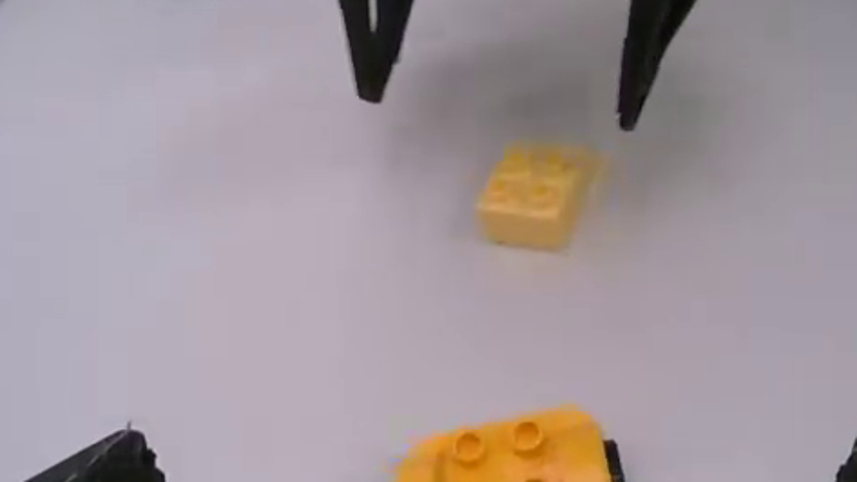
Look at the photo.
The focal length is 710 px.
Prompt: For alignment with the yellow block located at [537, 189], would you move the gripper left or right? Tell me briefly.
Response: With the gripper as reference, the yellow block located at [537, 189] sits to the right.

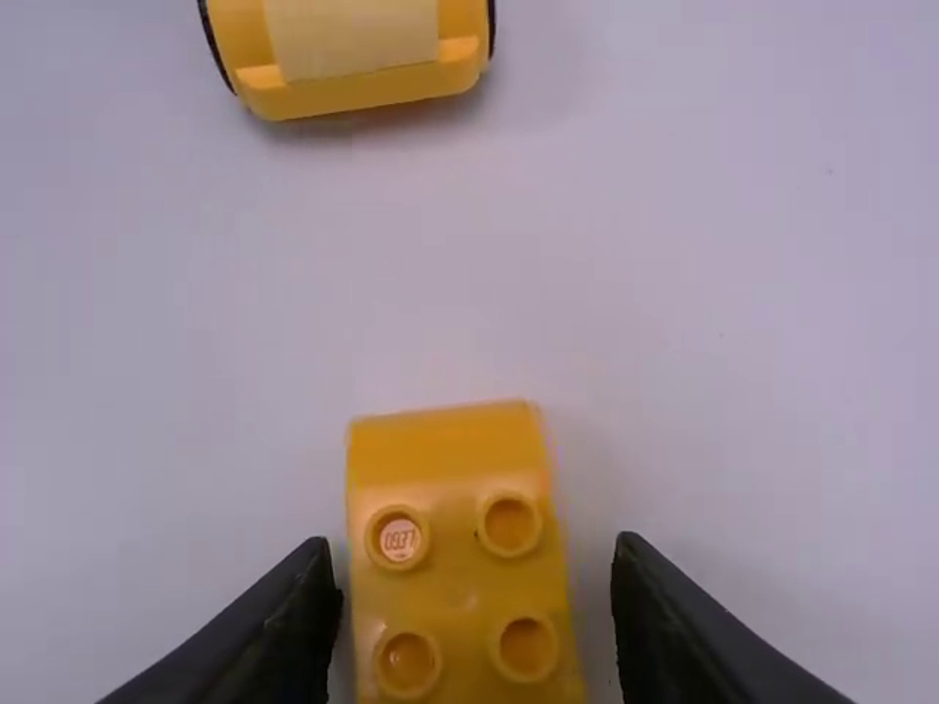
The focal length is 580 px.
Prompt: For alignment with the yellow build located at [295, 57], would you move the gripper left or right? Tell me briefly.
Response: With the gripper as reference, the yellow build located at [295, 57] sits to the left.

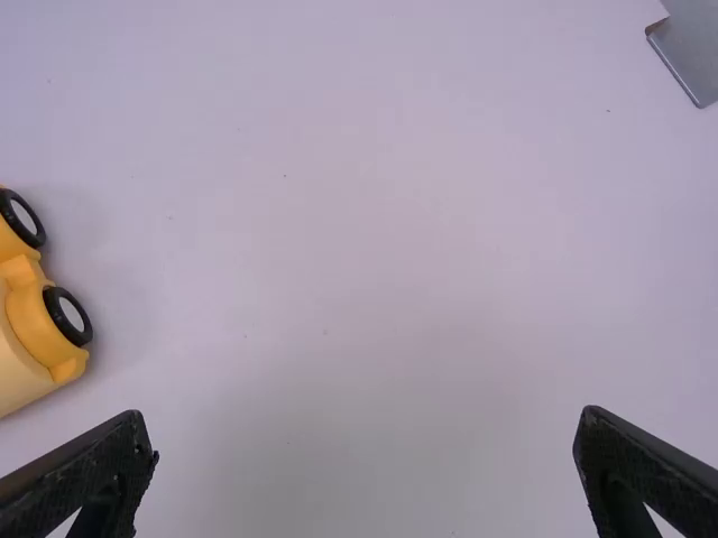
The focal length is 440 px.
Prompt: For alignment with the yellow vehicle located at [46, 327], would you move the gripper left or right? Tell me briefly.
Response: With the gripper as reference, the yellow vehicle located at [46, 327] sits to the left.

